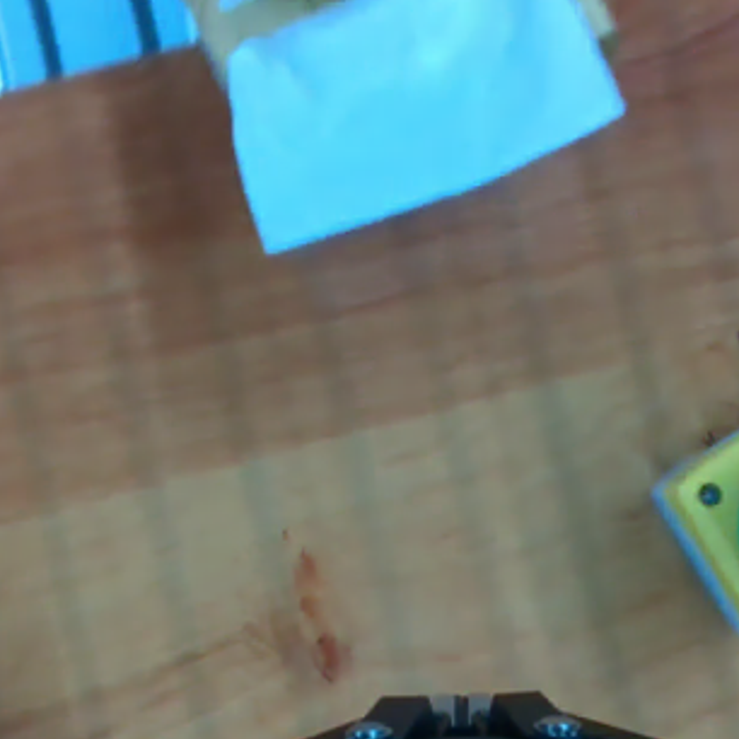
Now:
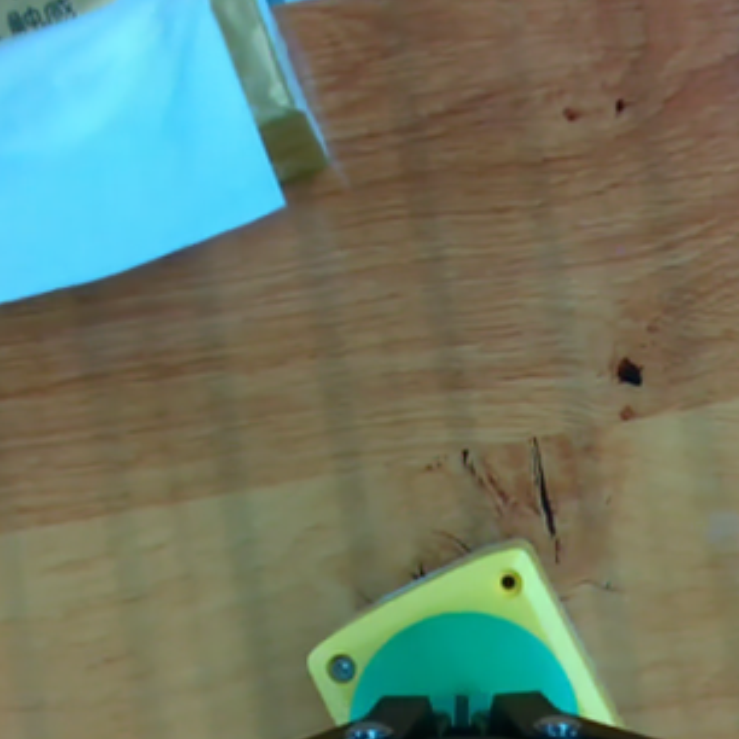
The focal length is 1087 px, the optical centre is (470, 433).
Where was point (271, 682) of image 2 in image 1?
[591, 542]
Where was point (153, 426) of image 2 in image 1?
[468, 329]
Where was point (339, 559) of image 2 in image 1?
[640, 431]
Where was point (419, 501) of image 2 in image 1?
[705, 376]
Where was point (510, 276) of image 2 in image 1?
out of view
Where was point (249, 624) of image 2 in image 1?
[568, 493]
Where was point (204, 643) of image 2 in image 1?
[530, 513]
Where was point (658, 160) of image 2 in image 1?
out of view
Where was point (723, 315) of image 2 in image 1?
out of view
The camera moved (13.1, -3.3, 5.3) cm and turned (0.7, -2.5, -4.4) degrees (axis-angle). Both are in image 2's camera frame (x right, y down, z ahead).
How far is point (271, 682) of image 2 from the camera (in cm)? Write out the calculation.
Same point in image 1: (591, 542)
Lens distortion: small
Without the rotation = (591, 542) rotated by (-0.7, 2.5, 4.4) degrees = (630, 567)
Shift in x = 630 - 271 = 359 px
Pixels from centre = 630 - 470 = 160 px
Depth = (focal length × move right - pixels from centre × move ahead) / shift = (1087 × 13.1 - 160 × 5.3) / 359 = (14239.7 - 848) / 359 = 13391.7 / 359 = 37.3 cm
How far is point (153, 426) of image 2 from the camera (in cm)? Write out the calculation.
Same point in image 1: (468, 329)
Lens distortion: small
Without the rotation = (468, 329) rotated by (-0.7, 2.5, 4.4) degrees = (523, 344)
Shift in x = 523 - 153 = 370 px
Pixels from centre = 523 - 470 = 53 px
Depth = (focal length × move right - pixels from centre × move ahead) / shift = (1087 × 13.1 - 53 × 5.3) / 370 = (14239.7 - 280.9) / 370 = 13958.8 / 370 = 37.7 cm
